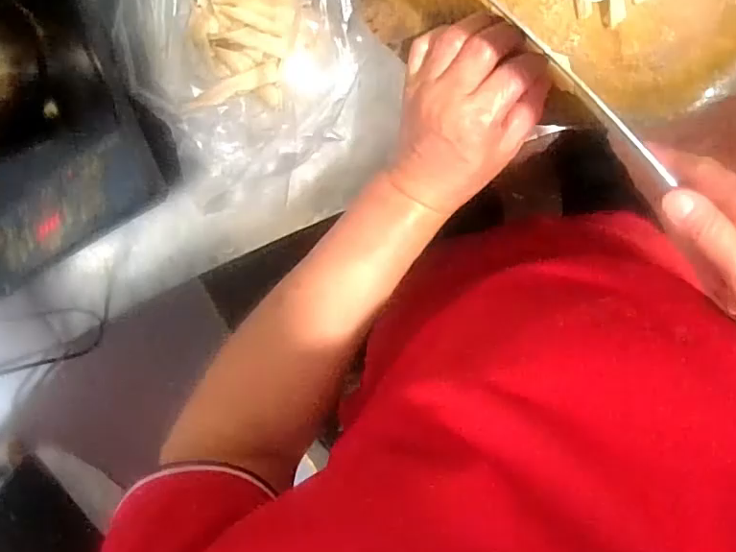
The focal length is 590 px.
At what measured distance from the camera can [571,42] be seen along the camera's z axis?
0.385 m

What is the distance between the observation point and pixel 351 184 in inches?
21.55

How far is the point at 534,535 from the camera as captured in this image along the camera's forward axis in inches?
7.90

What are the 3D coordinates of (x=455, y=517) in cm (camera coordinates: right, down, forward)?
(3.3, 9.5, 21.9)

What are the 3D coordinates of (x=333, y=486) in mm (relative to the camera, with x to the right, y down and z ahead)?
(-17, 94, 255)

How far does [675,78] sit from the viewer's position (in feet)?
1.237

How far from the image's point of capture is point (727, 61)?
1.184 feet

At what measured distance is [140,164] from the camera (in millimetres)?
532

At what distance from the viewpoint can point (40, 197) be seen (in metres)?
0.563

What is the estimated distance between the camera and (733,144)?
120.5 cm

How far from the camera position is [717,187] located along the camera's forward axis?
0.281m
